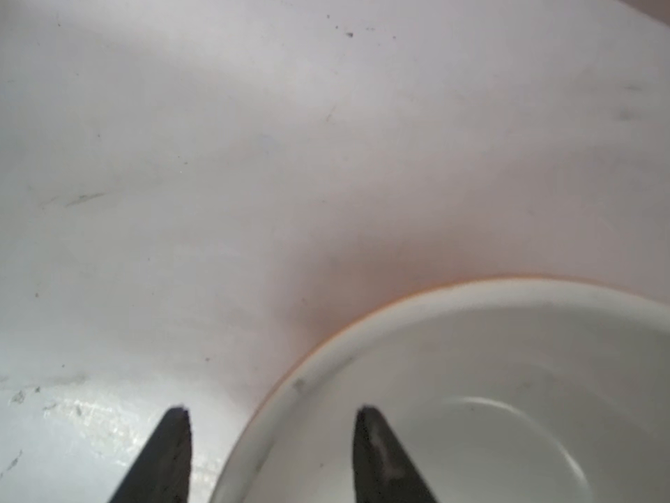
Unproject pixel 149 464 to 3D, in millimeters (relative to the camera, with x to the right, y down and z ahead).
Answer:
(-31, 32, 79)

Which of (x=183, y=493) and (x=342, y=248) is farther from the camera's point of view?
(x=342, y=248)

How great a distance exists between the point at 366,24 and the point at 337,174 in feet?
0.142

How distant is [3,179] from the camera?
0.456 feet

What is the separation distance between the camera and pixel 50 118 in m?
0.137

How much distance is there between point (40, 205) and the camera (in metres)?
0.140

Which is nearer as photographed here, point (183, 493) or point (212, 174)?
point (183, 493)

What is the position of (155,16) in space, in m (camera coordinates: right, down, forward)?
(-0.058, -0.071, 0.135)

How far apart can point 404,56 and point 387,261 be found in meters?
0.057

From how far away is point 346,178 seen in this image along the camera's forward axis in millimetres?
138

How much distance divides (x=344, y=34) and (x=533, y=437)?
0.369 feet

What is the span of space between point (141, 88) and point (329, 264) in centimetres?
7.8

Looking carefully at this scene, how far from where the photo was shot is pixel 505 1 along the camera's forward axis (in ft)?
0.441

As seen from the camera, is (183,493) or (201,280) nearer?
(183,493)

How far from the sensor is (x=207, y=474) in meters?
0.145

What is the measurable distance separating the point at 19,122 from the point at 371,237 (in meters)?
0.120

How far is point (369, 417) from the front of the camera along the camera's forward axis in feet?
0.314

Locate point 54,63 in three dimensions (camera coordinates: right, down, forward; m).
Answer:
(-0.093, -0.057, 0.136)

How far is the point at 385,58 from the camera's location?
5.33 inches

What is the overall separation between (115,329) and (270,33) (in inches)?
3.88

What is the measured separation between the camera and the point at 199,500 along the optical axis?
0.146 metres
